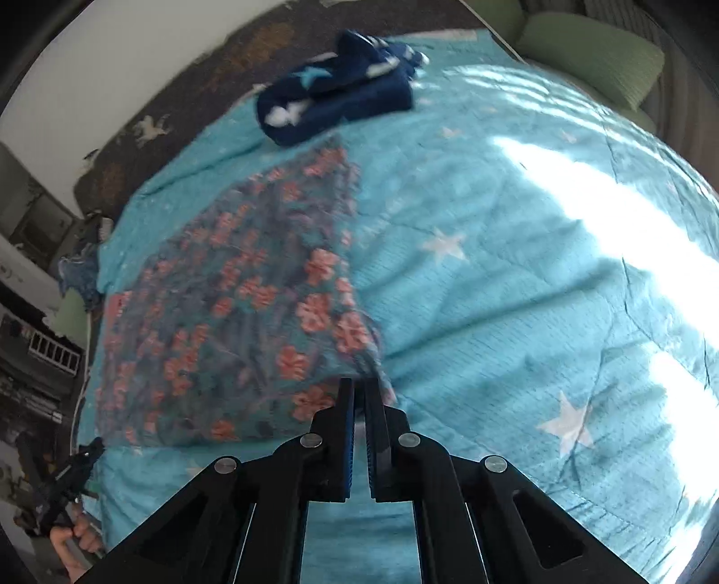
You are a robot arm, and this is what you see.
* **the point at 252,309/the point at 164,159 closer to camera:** point at 252,309
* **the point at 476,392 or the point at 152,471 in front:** point at 476,392
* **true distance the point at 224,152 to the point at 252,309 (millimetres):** 698
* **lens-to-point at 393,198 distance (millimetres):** 175
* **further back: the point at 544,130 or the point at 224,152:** point at 224,152
